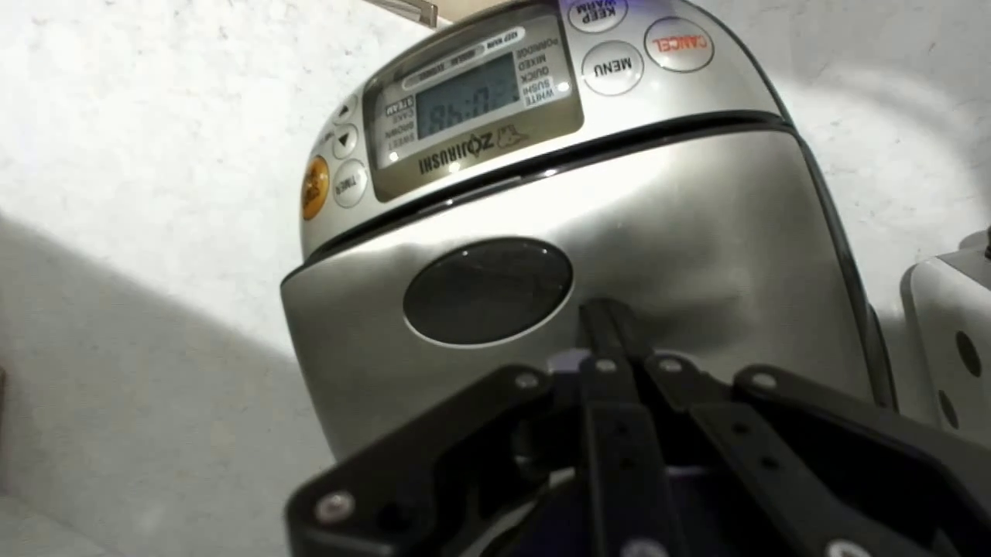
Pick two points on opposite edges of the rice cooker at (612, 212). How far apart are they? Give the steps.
Real span ≈ 20.3 cm
Edges: (302, 241), (828, 192)
Span in the image = √((828 - 302)² + (241 - 192)²) = 528 px
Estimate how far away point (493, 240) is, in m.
0.19
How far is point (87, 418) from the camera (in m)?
0.57
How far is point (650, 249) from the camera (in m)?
0.18
